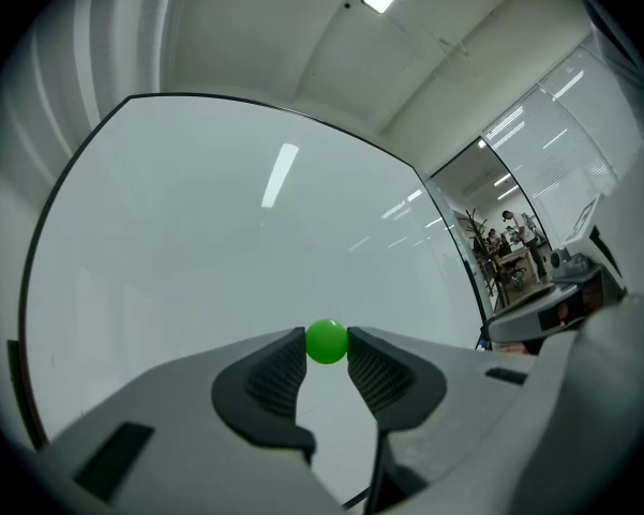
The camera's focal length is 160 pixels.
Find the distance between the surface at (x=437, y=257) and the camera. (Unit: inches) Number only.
17.9
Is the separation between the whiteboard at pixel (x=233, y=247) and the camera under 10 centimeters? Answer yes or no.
No
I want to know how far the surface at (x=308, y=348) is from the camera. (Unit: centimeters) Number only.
10.2
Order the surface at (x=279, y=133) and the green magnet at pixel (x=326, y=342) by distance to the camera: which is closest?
green magnet at pixel (x=326, y=342)
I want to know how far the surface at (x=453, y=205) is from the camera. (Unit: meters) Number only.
3.055
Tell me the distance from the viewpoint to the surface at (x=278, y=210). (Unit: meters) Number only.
0.242
